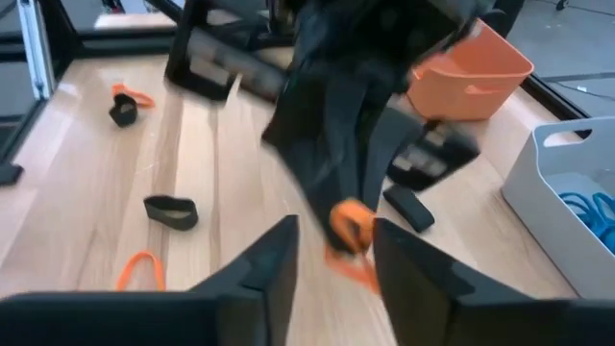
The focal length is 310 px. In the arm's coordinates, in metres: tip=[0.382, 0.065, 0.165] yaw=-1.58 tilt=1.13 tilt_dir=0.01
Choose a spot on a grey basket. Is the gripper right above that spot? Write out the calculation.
Grey basket: at (571, 167)
Where the gripper would land: (337, 253)
Offset right in the picture ≈ 0.293 m
Offset up in the picture ≈ 0.200 m
Picture right, in the arm's axes = (cos(yaw), sin(yaw)) = (cos(-1.58), sin(-1.58)) = (-0.009, -1.000)
Picture up, in the arm's axes = (-sin(yaw), cos(yaw)) = (1.000, -0.009)
Move = offset right * picture right + offset up * picture up = 0.293 * (-0.009, -1.000) + 0.200 * (1.000, -0.009) = (0.197, -0.295) m
New position = tip + move = (0.382, 0.065) + (0.197, -0.295) = (0.579, -0.230) m
Length of the move = sqrt(0.197^2 + (-0.295)^2) = 0.355 m
Lined up (within 0.02 m)? 0.355 >= 0.02, so no
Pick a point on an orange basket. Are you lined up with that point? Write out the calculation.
Orange basket: at (464, 83)
Where the gripper would land: (337, 253)
Offset right in the picture ≈ 0.174 m
Offset up in the picture ≈ 0.282 m
Picture right, in the arm's axes = (cos(yaw), sin(yaw)) = (cos(-1.58), sin(-1.58)) = (-0.009, -1.000)
Picture up, in the arm's axes = (-sin(yaw), cos(yaw)) = (1.000, -0.009)
Move = offset right * picture right + offset up * picture up = 0.174 * (-0.009, -1.000) + 0.282 * (1.000, -0.009) = (0.280, -0.177) m
New position = tip + move = (0.382, 0.065) + (0.280, -0.177) = (0.662, -0.112) m
Length of the move = sqrt(0.280^2 + (-0.177)^2) = 0.331 m
Lined up (within 0.02 m)? 0.331 >= 0.02, so no
